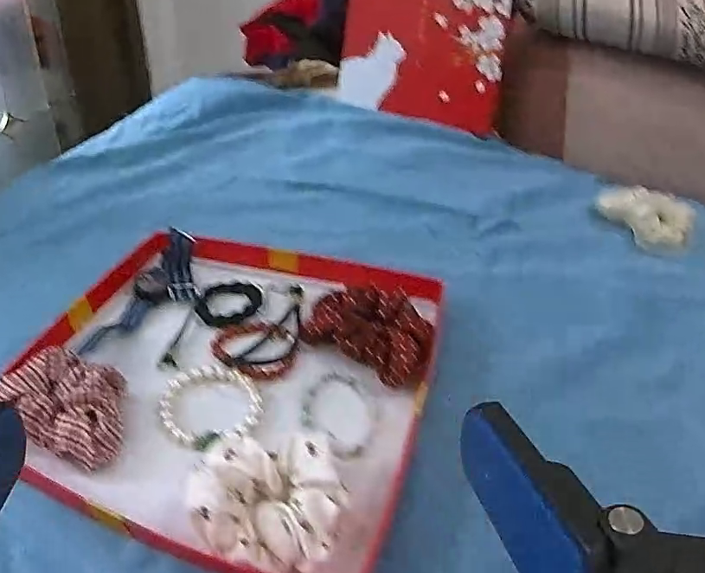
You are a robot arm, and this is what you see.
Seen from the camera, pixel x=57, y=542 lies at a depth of 25.1cm.
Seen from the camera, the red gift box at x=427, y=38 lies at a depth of 67.5cm.
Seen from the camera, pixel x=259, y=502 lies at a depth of 25.7cm.
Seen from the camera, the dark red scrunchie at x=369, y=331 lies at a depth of 36.4cm.
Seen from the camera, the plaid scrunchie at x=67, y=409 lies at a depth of 28.6cm.
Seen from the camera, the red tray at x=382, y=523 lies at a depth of 26.1cm.
